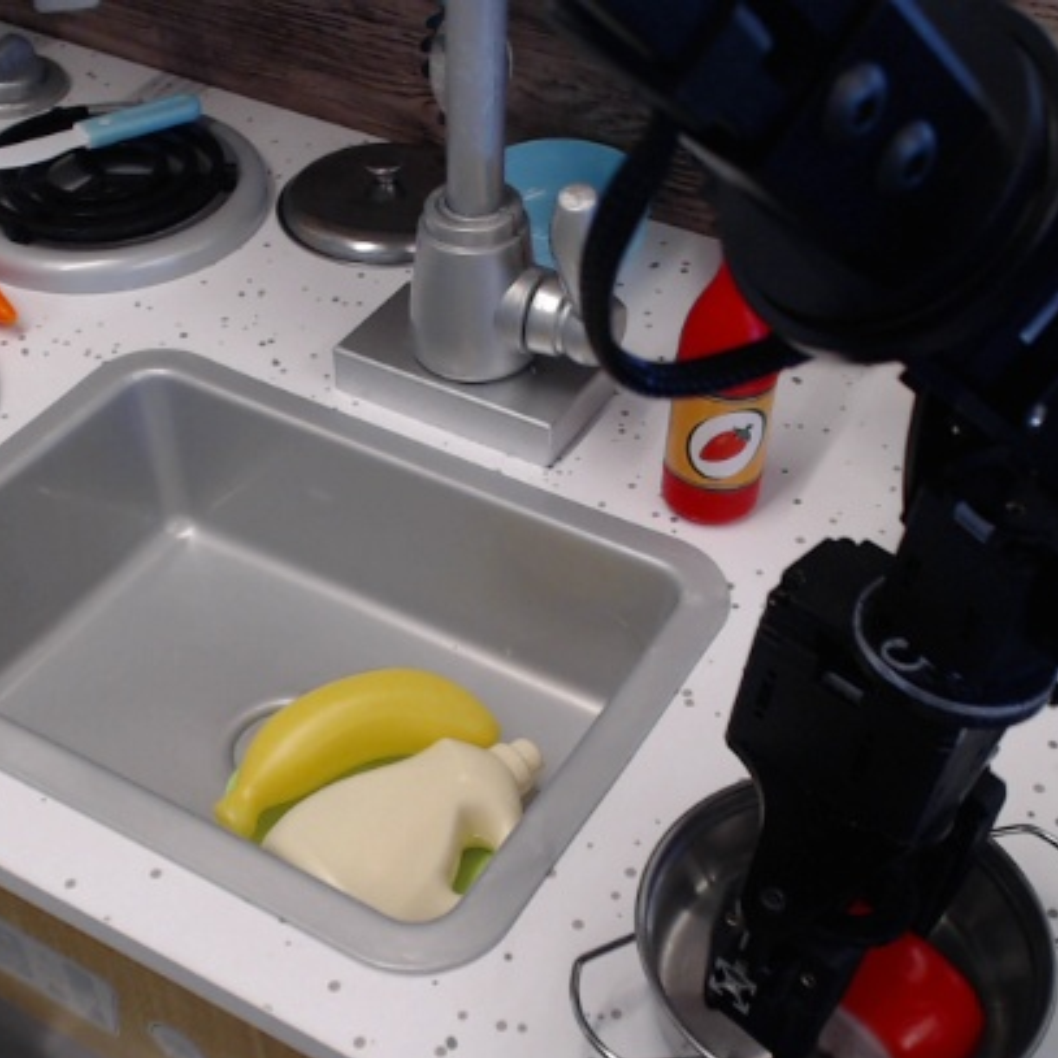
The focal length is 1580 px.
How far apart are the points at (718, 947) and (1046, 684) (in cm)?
9.1
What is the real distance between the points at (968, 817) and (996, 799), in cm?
0.8
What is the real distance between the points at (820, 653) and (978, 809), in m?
0.074
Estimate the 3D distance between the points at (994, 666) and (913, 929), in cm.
12.1
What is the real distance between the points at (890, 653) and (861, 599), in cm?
1.8
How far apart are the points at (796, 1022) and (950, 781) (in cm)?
6.2
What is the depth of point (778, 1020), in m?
0.352
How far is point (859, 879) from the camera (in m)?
0.317
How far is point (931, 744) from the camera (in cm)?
30.4
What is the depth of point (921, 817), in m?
0.316
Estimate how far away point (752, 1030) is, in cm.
36.1
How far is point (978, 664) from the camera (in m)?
0.287
